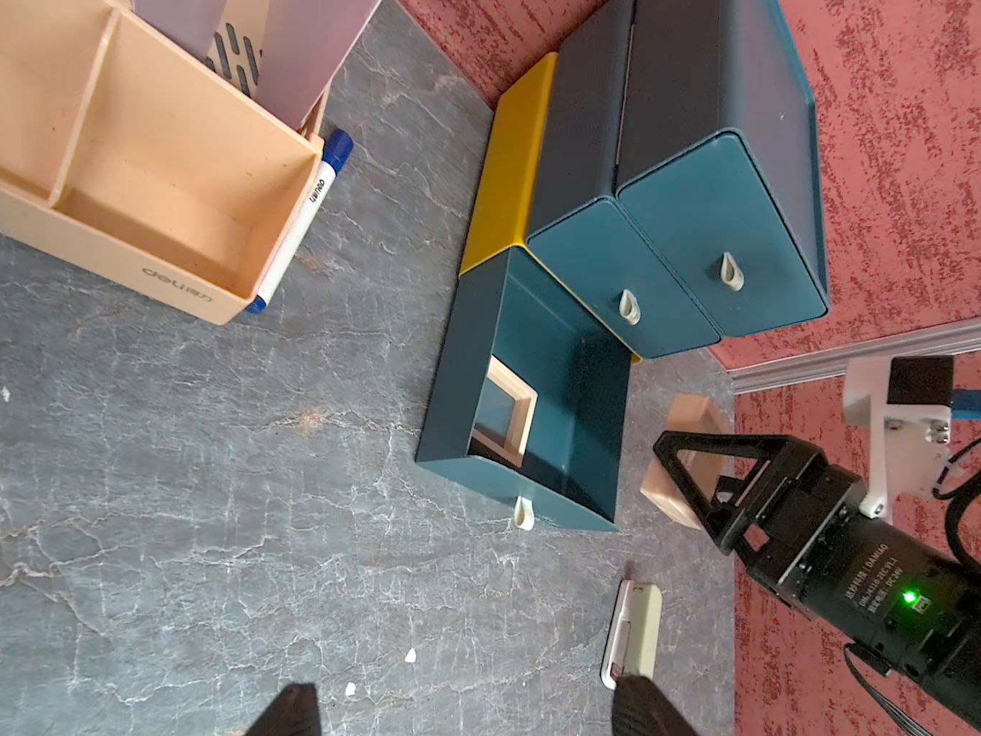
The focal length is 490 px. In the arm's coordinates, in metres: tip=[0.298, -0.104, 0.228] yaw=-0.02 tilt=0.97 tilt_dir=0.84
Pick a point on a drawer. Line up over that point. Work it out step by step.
Drawer: pixel (576, 418)
Where the gripper would land: (173, 598)
Offset right in the picture ≈ 0.351 m
Offset up in the picture ≈ 0.141 m
Picture right, in the arm's axes = (cos(yaw), sin(yaw)) = (cos(-0.02), sin(-0.02)) = (1.000, -0.020)
Picture up, in the arm's axes = (-sin(yaw), cos(yaw)) = (0.020, 1.000)
Move = offset right · picture right + offset up · picture up = 0.351 · (1.000, -0.020) + 0.141 · (0.020, 1.000) = (0.354, 0.134) m
Goal = tip + move = (0.298, -0.104) + (0.354, 0.134) = (0.652, 0.030) m
Distance to move = √(0.354² + 0.134²) = 0.379 m
Already lined up (within 0.02 m)? 0.379 ≥ 0.02, so no
